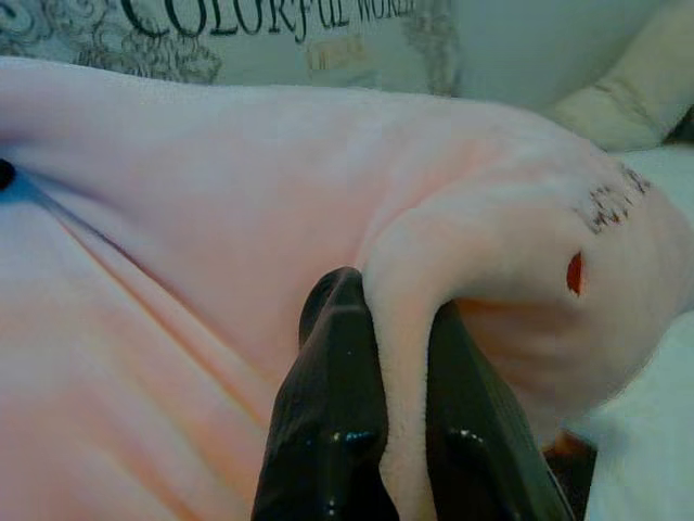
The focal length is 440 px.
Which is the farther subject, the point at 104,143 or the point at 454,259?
the point at 104,143

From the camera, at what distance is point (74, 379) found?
0.343 feet

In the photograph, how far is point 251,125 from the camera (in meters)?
0.134

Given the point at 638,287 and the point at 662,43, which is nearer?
the point at 638,287

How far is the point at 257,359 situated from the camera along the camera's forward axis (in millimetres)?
107

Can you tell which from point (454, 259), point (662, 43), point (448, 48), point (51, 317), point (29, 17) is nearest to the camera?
point (454, 259)

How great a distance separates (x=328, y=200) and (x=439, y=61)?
1.115 meters

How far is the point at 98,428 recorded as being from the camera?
0.098 m

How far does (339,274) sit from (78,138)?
8.9 cm

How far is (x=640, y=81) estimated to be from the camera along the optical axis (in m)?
0.908

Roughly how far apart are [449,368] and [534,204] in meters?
0.055

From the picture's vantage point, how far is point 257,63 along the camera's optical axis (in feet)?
1.868

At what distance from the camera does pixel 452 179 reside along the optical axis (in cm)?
12.5

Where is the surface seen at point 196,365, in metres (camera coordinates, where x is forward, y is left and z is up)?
(0.106, 0.036, -0.026)

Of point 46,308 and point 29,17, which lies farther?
point 29,17

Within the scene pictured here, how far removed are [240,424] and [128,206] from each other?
69mm

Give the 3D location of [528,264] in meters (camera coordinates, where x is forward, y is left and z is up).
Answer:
(0.091, -0.037, -0.001)

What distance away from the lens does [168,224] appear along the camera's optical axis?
0.397ft

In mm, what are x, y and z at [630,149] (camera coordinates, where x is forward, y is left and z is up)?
(915, -591, 230)

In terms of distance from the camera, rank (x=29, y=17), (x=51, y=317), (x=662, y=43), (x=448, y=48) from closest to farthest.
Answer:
(x=51, y=317) → (x=29, y=17) → (x=662, y=43) → (x=448, y=48)

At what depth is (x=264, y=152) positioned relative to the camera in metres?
0.129

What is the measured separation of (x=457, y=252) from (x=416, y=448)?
35 mm

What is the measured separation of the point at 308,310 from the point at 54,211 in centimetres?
9.2
